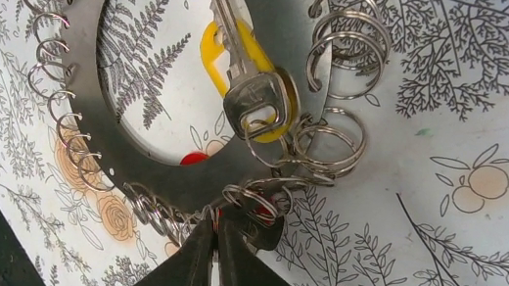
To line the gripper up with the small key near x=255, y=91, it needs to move 14 mm right.
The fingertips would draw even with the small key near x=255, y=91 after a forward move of 27 mm.
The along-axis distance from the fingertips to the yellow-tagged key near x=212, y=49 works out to 51 mm.
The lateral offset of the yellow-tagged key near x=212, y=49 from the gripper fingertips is 1 mm left.
